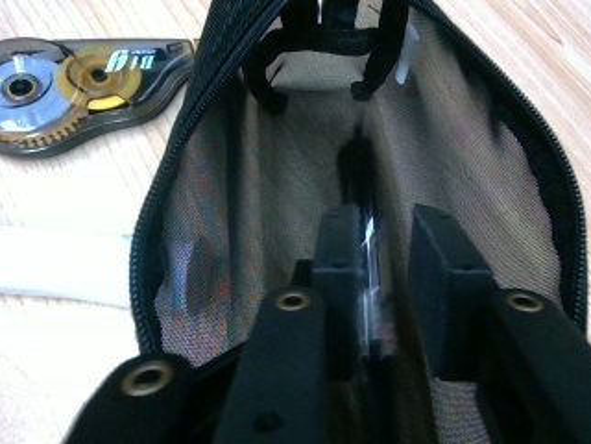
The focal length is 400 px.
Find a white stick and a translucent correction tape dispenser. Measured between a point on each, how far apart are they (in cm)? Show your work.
White stick: at (36, 265), depth ≈ 14.2 cm
Translucent correction tape dispenser: at (54, 87), depth ≈ 15.4 cm
Difference in the image plane ≈ 6.8 cm
Depth difference = 15.4 - 14.2 = 1.2 cm
Total distance = sqrt(difference in the image plane^2 + depth difference^2) = sqrt(6.8^2 + 1.2^2) = 6.9 cm
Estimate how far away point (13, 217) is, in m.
0.15
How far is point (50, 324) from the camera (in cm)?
13.6
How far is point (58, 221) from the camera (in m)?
0.15
